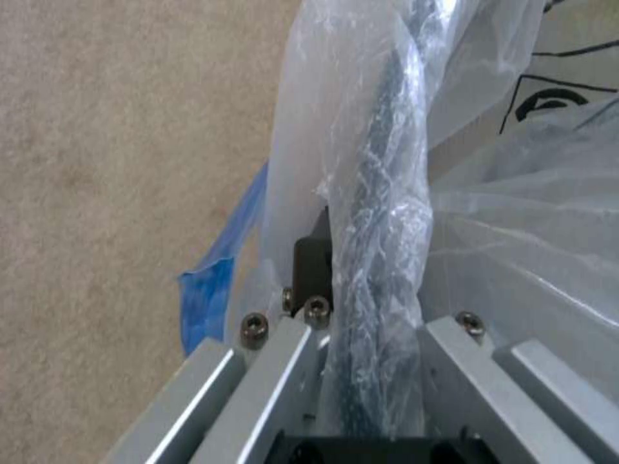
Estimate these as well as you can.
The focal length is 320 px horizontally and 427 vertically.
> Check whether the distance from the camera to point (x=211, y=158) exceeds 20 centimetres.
yep
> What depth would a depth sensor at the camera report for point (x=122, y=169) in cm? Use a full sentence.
The photo places point (x=122, y=169) at a depth of 40.4 centimetres.
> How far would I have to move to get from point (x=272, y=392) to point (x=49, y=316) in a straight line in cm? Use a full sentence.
A string stretched from point (x=272, y=392) to point (x=49, y=316) would measure 42.4 centimetres.
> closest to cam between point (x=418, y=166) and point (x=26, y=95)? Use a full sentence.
Comparing point (x=418, y=166) and point (x=26, y=95), the smaller distance from the camera belongs to point (x=418, y=166).
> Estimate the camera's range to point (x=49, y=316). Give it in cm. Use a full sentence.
Point (x=49, y=316) appears at a camera distance of 36.9 centimetres.
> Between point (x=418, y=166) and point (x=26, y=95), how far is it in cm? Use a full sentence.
As the crow flies, point (x=26, y=95) to point (x=418, y=166) is 50.5 centimetres.
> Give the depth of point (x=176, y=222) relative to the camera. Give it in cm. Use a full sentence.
From where the picture was taken, point (x=176, y=222) is about 40.6 centimetres away.
